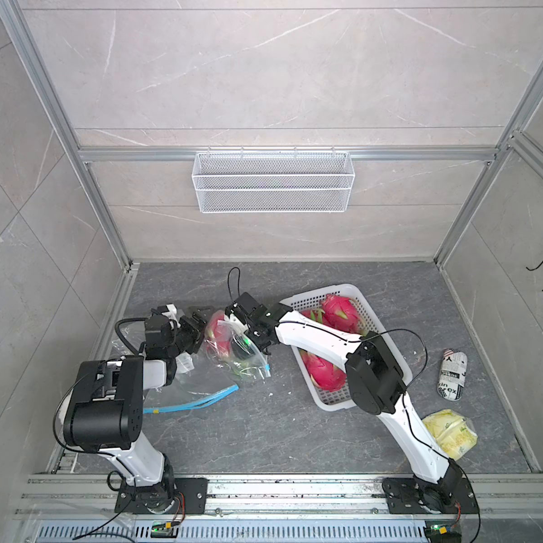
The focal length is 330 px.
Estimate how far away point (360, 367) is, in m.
0.562
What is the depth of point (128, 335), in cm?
93.9
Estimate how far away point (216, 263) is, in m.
1.233
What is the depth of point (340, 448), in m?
0.820
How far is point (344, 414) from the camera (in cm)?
87.2
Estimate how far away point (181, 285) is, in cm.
116.2
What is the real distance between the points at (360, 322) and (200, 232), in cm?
62.8
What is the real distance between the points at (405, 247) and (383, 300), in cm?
25.8
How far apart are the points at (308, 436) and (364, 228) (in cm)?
71.0
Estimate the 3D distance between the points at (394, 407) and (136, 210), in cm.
96.3
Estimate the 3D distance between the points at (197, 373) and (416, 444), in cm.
58.3
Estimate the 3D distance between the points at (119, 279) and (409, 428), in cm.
108.1
